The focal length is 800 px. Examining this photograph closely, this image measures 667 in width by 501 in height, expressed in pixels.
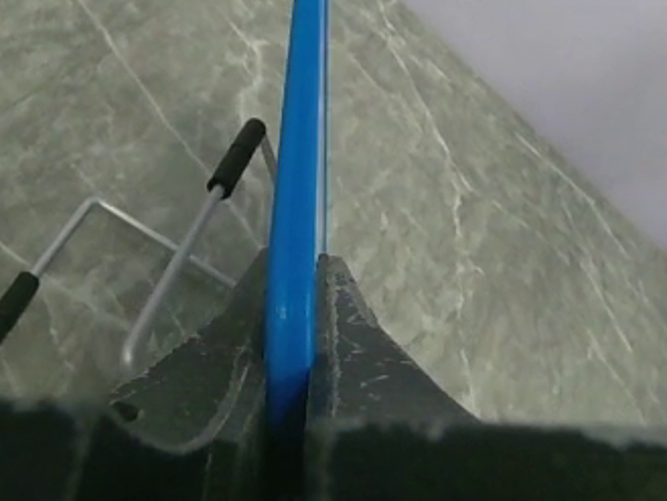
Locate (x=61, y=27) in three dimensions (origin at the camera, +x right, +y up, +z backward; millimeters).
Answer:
(-160, 131, -457)

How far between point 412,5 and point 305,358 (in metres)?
0.735

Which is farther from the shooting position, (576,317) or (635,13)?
(635,13)

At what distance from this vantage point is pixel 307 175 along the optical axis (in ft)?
0.376

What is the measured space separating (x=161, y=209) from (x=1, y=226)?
87 mm

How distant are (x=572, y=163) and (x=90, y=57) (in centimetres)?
50.4

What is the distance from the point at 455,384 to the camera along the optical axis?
48.5cm

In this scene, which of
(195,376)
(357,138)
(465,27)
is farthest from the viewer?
(465,27)

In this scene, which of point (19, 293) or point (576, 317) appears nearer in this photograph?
point (19, 293)

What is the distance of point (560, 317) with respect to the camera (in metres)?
0.595

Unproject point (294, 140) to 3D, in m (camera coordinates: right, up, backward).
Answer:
(-0.006, 0.017, -0.118)

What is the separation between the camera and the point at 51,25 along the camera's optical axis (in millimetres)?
453

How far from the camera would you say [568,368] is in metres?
0.563

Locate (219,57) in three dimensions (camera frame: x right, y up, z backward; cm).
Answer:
(-7.7, 13.1, -53.3)

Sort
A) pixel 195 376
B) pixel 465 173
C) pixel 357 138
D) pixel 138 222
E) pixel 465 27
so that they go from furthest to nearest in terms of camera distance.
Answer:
1. pixel 465 27
2. pixel 465 173
3. pixel 357 138
4. pixel 138 222
5. pixel 195 376

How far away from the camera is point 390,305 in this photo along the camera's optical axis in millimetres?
486

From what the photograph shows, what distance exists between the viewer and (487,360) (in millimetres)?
514

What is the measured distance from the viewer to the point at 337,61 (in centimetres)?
62.5

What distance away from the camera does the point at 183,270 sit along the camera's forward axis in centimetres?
40.6

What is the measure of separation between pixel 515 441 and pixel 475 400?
1.521ft

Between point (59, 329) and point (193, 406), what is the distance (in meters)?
0.289

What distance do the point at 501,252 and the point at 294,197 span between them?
50.7 centimetres

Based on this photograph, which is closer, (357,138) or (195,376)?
(195,376)
